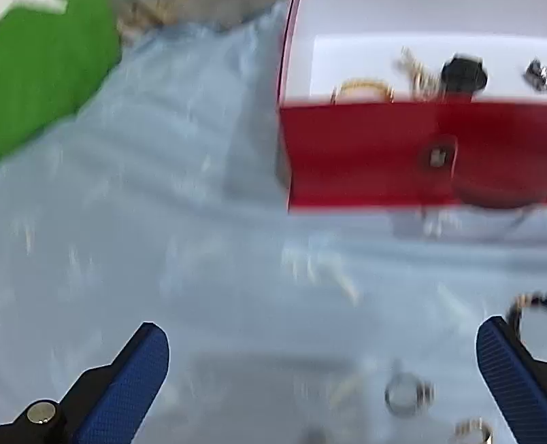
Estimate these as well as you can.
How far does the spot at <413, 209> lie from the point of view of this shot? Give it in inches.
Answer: 11.0 in or so.
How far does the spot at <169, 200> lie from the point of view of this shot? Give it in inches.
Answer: 12.5 in or so.
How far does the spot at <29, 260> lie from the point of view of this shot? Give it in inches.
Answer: 11.8 in or so.
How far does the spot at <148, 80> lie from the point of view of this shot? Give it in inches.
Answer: 16.8 in or so.
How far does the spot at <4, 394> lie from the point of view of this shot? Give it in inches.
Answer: 8.6 in or so.
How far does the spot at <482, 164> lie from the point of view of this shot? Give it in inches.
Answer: 9.5 in or so.
